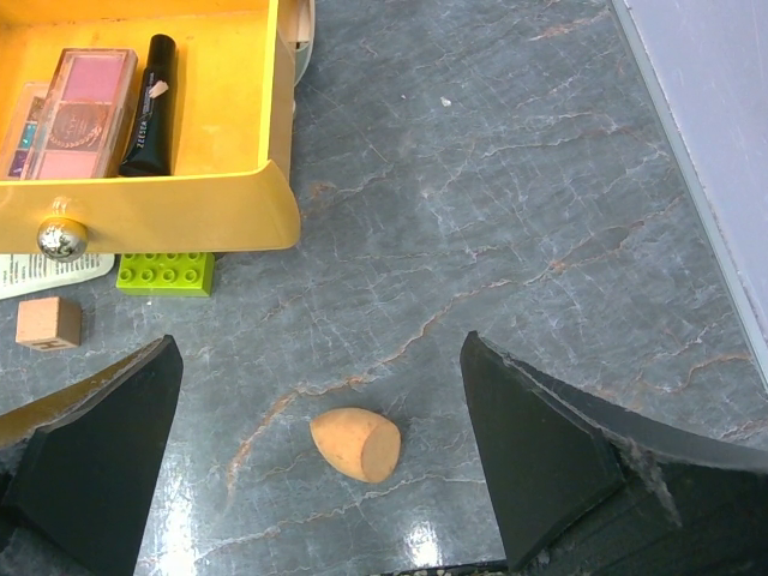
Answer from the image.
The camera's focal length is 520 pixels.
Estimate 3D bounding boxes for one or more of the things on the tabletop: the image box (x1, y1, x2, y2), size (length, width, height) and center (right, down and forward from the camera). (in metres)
- wooden cube: [16, 296, 82, 352]; [0.032, 0.032, 0.030]; [-0.232, 0.028, 0.341] m

